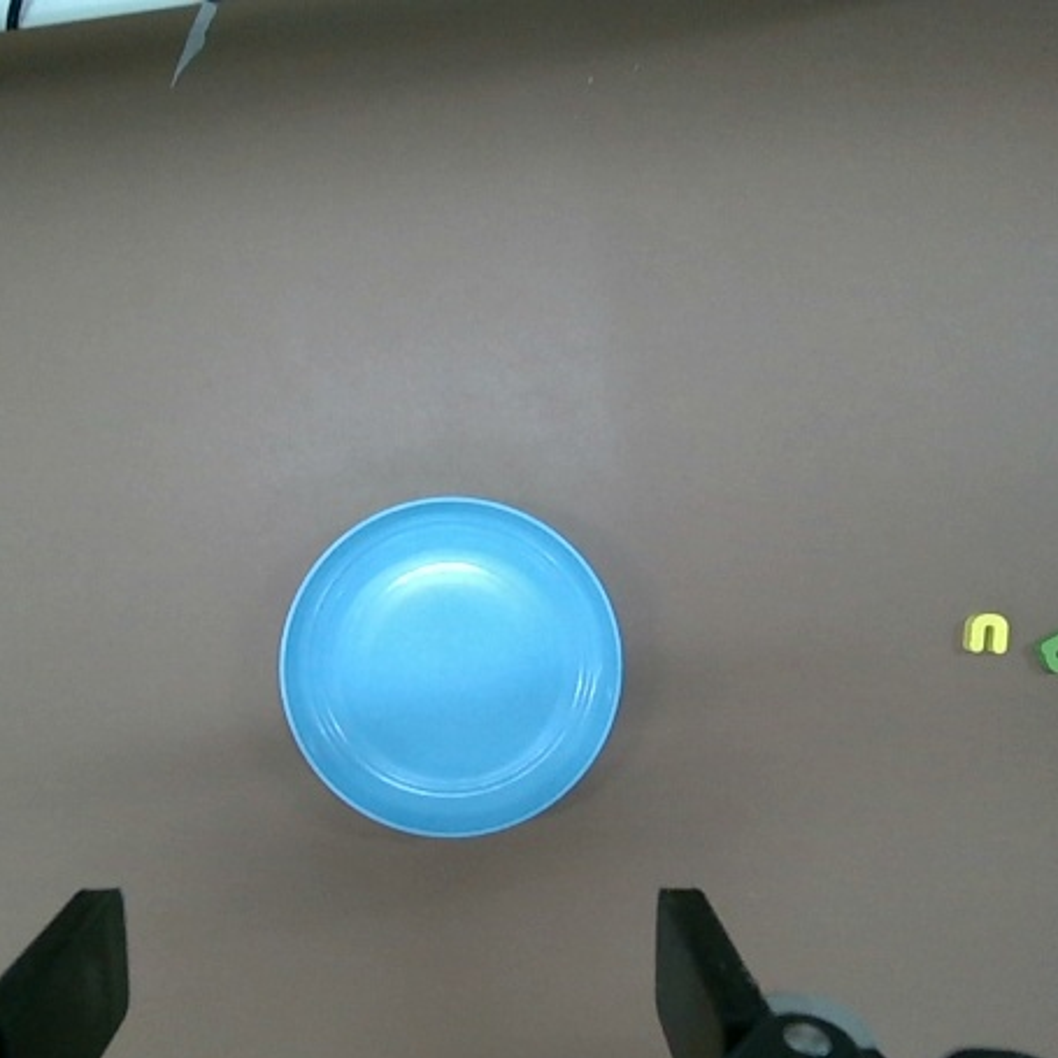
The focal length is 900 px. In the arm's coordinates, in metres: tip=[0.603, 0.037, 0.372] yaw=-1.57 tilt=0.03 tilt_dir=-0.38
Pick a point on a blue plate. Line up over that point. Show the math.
Blue plate: at (452, 638)
Where the gripper would land: (429, 633)
Gap right in the image: about 0.014 m
Gap up in the image: about -0.003 m
Image right, in the arm's axes = (cos(yaw), sin(yaw)) = (cos(-1.57), sin(-1.57)) = (0.001, -1.000)
Image up, in the arm's axes = (-sin(yaw), cos(yaw)) = (1.000, 0.001)
Move = gap right * image right + gap up * image up = 0.014 * (0.001, -1.000) + (-0.003) * (1.000, 0.001) = (-0.003, -0.014) m
Target = tip + move = (0.603, 0.037) + (-0.003, -0.014) = (0.600, 0.023) m
Length of the move = sqrt((-0.003)^2 + (-0.014)^2) = 0.014 m
Lined up before the move (within 0.02 m)? 0.014 < 0.02, so yes
